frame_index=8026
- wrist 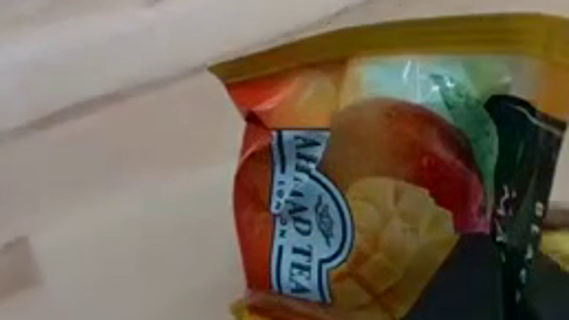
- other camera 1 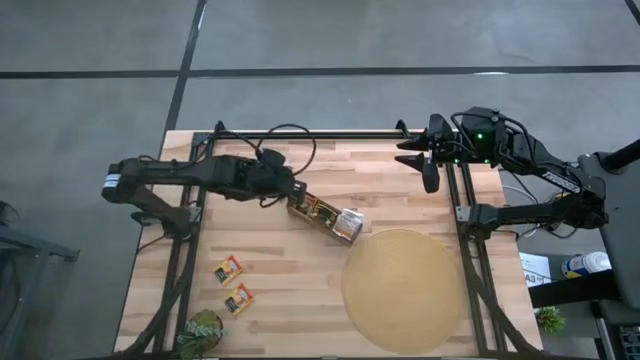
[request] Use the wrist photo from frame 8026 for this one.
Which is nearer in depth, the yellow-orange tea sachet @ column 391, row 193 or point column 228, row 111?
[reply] yellow-orange tea sachet @ column 391, row 193
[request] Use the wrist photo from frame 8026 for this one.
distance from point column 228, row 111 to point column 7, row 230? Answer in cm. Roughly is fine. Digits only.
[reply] 11
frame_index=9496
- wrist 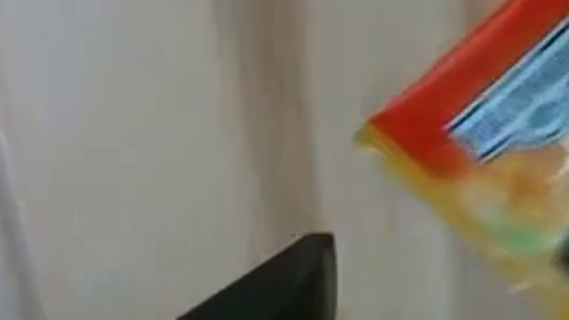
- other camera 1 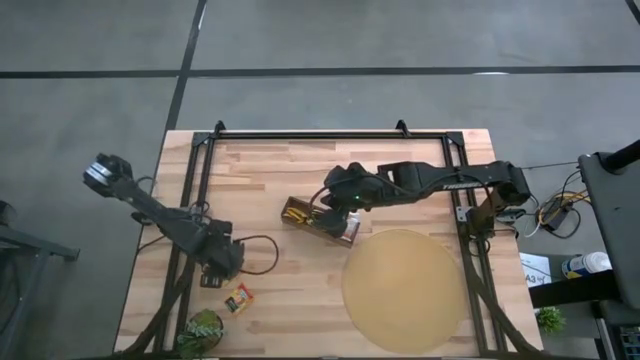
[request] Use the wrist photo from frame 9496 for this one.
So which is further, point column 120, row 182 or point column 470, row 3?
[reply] point column 120, row 182
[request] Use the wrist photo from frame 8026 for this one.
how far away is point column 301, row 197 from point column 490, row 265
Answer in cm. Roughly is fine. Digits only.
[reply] 4
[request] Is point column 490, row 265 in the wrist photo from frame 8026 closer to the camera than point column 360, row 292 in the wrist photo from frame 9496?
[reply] yes
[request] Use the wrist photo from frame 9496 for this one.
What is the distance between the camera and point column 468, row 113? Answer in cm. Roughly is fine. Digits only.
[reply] 14
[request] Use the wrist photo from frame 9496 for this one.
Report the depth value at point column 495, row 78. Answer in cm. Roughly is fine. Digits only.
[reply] 13
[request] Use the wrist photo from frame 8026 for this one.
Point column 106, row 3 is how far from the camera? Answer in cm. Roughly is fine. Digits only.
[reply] 38
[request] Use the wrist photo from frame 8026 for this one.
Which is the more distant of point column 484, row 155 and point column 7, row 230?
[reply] point column 7, row 230
